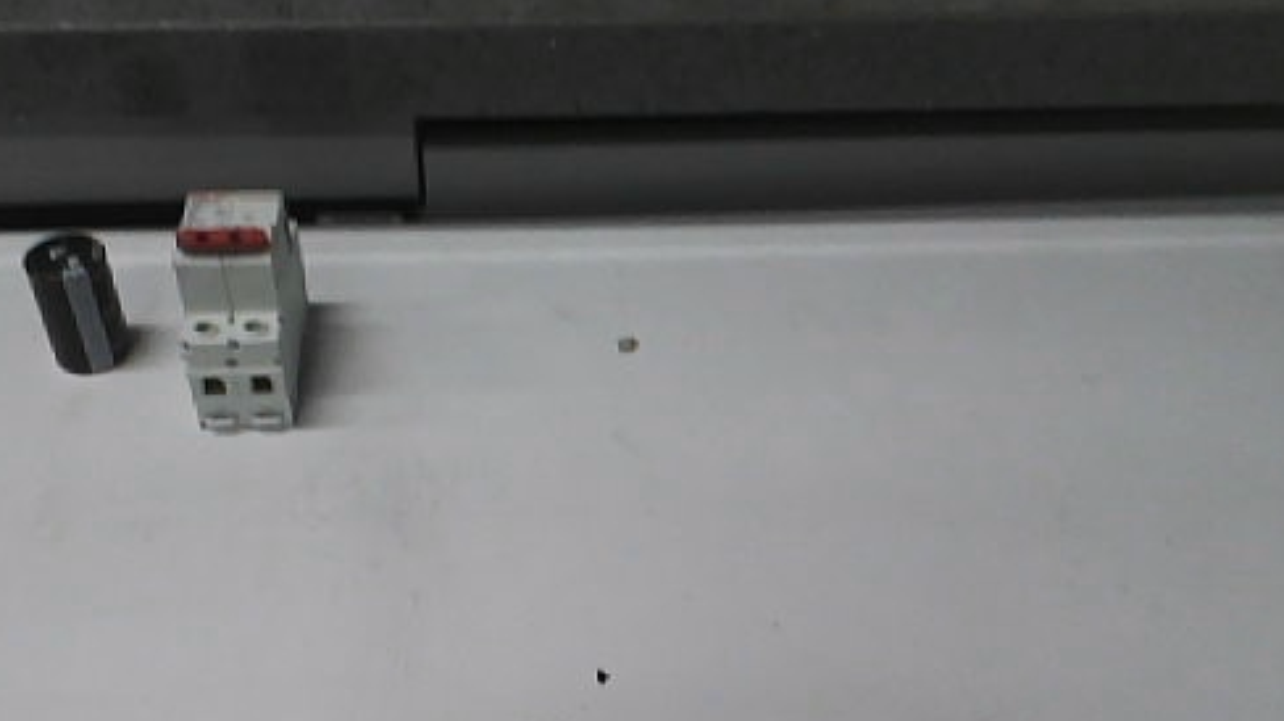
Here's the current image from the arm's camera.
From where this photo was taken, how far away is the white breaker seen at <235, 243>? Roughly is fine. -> The depth is 44cm.
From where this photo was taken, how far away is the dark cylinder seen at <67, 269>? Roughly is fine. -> The depth is 48cm.
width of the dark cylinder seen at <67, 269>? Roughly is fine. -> The dark cylinder seen at <67, 269>: about 3cm.
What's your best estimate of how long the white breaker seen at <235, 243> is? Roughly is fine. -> Somewhere around 8cm.
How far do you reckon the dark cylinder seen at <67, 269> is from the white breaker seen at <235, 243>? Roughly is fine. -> My estimate is 8cm.
